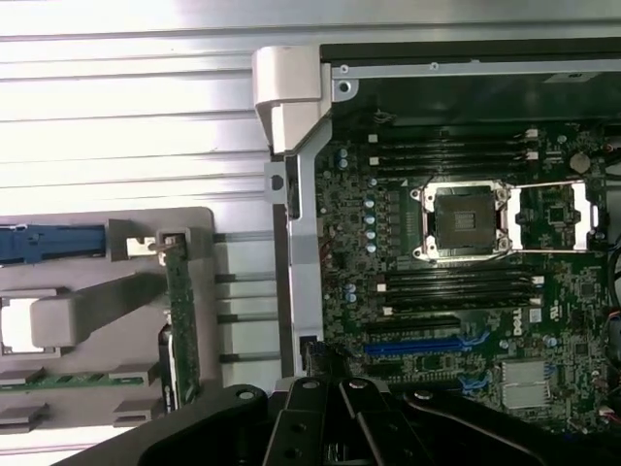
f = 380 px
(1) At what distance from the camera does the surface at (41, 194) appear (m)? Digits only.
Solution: 0.368
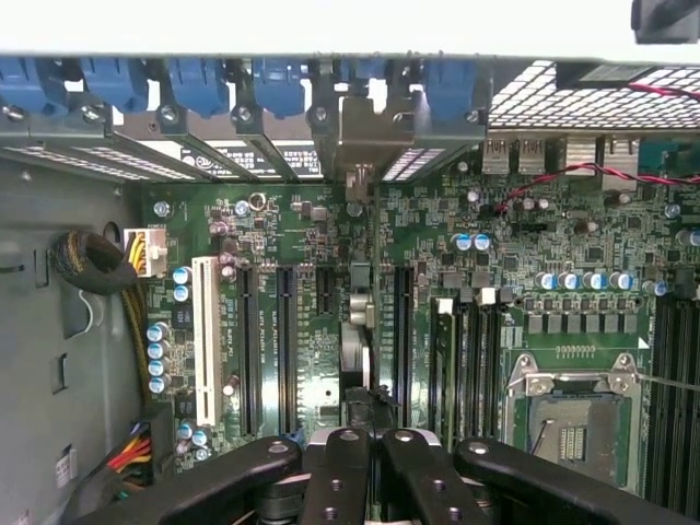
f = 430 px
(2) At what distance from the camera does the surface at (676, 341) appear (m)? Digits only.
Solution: 0.232
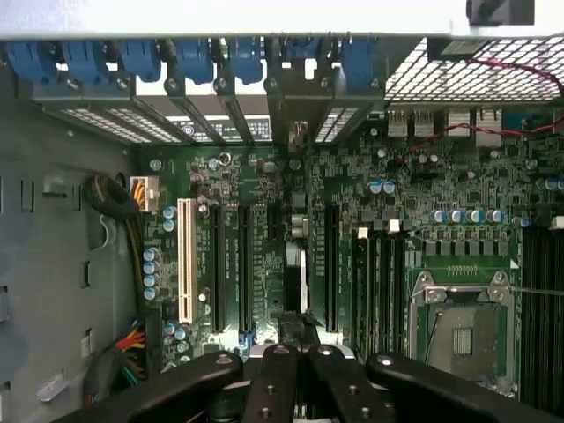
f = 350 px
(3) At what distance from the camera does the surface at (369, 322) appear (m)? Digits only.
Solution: 0.250
